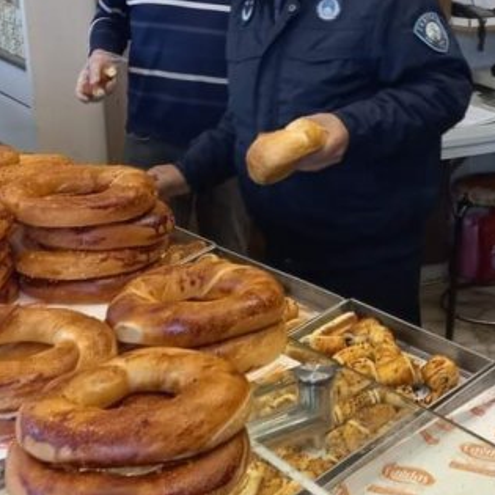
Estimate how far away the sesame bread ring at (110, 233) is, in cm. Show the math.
Endpoints: (24, 243), (173, 216)
True size ≈ 20.4 cm
Size in pixels = √((173 - 24)² + (243 - 216)²) = 151 px
Focal length ≈ 1060 px
Distance from the camera = focal length · true size / size in pixels = 1060 · 20.4 / 151 = 143.2 cm
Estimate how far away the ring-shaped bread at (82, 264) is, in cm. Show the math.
Endpoints: (15, 262), (157, 262)
True size ≈ 18.8 cm
Size in pixels = 157 - 15 = 142 px
Distance from the camera = focal length · true size / size in pixels = 1060 · 18.8 / 142 = 140.3 cm
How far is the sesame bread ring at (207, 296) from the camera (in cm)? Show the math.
Endpoints: (110, 326), (280, 284)
True size ≈ 20.7 cm
Size in pixels = √((280 - 110)² + (326 - 284)²) = 175 px
Distance from the camera = focal length · true size / size in pixels = 1060 · 20.7 / 175 = 125.4 cm
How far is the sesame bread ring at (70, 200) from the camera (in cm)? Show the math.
Endpoints: (0, 199), (159, 194)
True size ≈ 22.1 cm
Size in pixels = √((159 - 0)² + (199 - 194)²) = 159 px
Distance from the camera = focal length · true size / size in pixels = 1060 · 22.1 / 159 = 147.3 cm
